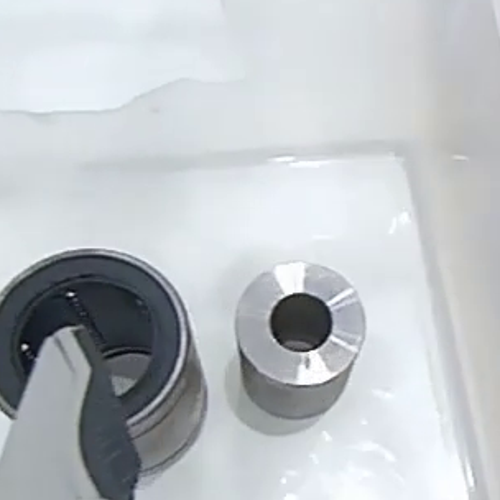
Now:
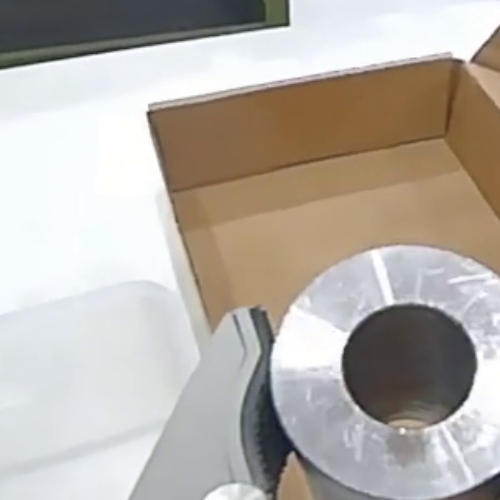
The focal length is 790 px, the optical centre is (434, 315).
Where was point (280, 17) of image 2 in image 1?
out of view
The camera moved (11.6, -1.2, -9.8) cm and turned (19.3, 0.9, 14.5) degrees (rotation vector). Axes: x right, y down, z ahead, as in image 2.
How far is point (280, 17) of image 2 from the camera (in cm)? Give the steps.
Same point in image 1: out of view, so can't triangulate
Depth by eye ≈ 93.7 cm
